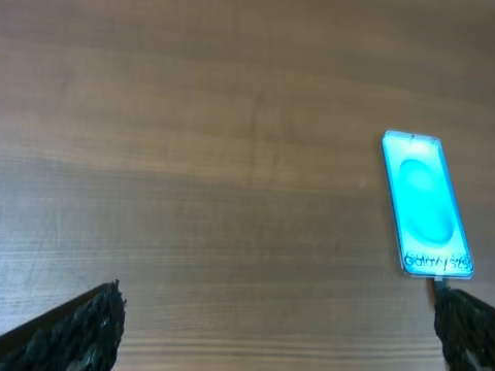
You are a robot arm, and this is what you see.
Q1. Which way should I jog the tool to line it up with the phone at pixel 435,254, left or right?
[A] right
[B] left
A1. [A]

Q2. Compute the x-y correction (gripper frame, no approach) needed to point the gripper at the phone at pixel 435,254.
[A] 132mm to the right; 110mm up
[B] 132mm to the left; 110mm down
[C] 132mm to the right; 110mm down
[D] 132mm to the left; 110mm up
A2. [C]

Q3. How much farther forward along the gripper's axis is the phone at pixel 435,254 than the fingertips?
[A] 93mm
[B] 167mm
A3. [B]

